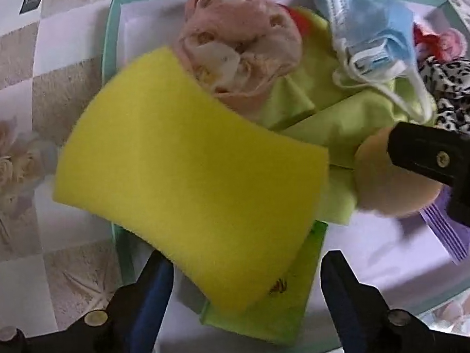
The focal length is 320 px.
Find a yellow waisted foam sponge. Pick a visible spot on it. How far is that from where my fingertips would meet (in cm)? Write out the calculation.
Where the fingertips would meet: at (244, 258), depth ≈ 13.1 cm
Yellow waisted foam sponge: at (221, 192), depth ≈ 11.0 cm
Ahead = object depth - fingertip depth = 11.0 - 13.1 = -2.1 cm
Right of the fingertips ≈ -0.8 cm
Down from the fingertips ≈ -2.9 cm
Distance = √(ahead² + right² + down²) = √((-2.1)² + (-0.8)² + (-2.9)²) = 3.7 cm
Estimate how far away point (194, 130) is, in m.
0.113
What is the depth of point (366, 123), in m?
0.161
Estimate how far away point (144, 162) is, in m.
0.107
